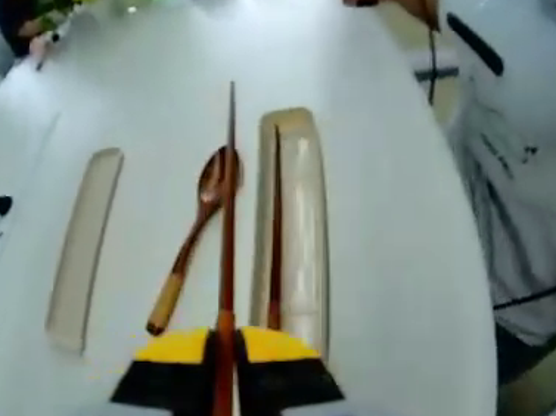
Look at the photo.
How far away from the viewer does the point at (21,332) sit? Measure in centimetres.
The camera is 24.4 centimetres from the point at (21,332).
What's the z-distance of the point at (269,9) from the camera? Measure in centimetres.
45.4 centimetres, roughly.
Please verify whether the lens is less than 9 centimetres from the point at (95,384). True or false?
false
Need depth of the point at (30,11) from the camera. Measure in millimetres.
Around 884 millimetres.
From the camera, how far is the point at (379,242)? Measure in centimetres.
Close to 23.2 centimetres.
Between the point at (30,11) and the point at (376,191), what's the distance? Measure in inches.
Roughly 65.8 inches.
